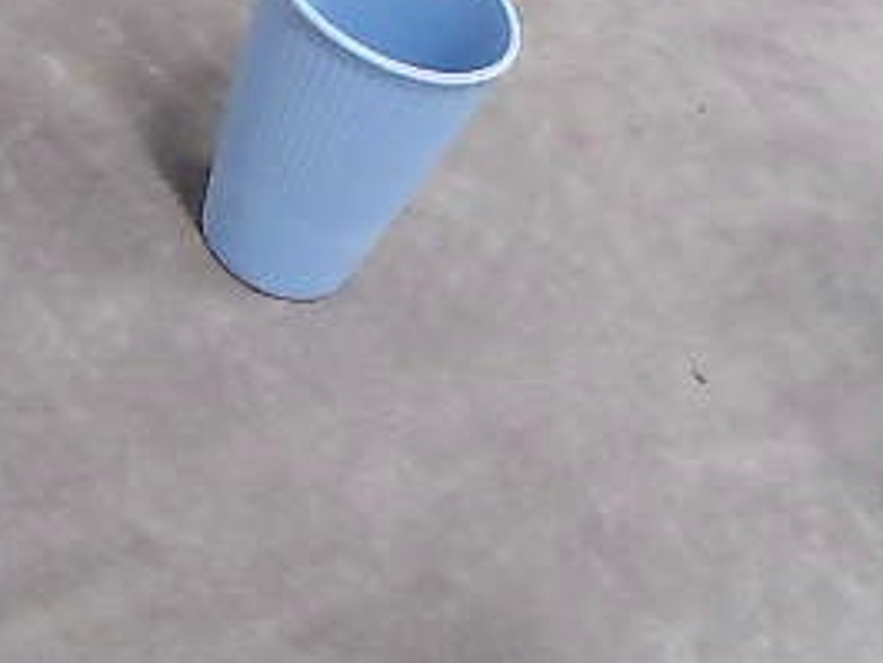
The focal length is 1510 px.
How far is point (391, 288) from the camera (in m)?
0.541
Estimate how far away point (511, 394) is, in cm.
53.2
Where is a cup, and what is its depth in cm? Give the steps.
Pixel: (368, 124)
Endpoints: (236, 77), (455, 133)
Size in pixels = √((455 - 236)² + (133 - 77)²) = 226 px
Actual size ≈ 6.9 cm
Depth = focal length · actual size / size in pixels = 1510 · 6.9 / 226 = 46.1 cm
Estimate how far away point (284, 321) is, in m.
0.511
